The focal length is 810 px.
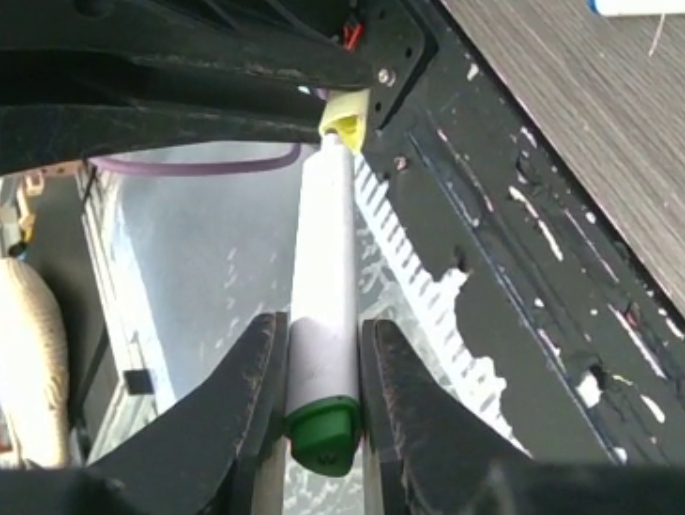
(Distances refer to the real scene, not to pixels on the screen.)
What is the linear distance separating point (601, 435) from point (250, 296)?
1.120ft

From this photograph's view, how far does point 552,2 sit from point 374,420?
340 mm

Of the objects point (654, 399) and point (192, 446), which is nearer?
point (192, 446)

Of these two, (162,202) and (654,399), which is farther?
(162,202)

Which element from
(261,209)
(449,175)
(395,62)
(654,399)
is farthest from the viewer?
(261,209)

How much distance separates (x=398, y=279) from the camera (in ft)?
1.57

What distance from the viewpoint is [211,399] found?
99 millimetres

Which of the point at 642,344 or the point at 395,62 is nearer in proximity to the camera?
the point at 642,344

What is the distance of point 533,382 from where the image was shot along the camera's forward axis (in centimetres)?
38.8

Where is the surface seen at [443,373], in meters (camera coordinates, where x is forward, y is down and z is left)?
(0.443, 0.062, -0.055)

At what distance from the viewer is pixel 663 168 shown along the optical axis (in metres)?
0.33

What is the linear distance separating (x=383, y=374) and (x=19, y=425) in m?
1.20

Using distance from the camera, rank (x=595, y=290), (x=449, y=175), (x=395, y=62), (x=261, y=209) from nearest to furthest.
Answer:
(x=595, y=290) → (x=449, y=175) → (x=395, y=62) → (x=261, y=209)

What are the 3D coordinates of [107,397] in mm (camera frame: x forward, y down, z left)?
(978, 167, 281)

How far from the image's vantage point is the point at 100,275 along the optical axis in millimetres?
989

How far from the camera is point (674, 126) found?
331mm

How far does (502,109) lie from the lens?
41.3 centimetres

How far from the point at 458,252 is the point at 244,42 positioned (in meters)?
0.24

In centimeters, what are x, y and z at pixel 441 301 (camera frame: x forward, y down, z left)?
(44.5, 2.4, -5.4)

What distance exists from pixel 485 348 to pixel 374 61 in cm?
19.0

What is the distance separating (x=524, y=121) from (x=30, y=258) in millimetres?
1128

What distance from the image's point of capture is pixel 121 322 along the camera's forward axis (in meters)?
0.91

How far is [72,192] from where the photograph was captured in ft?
3.74
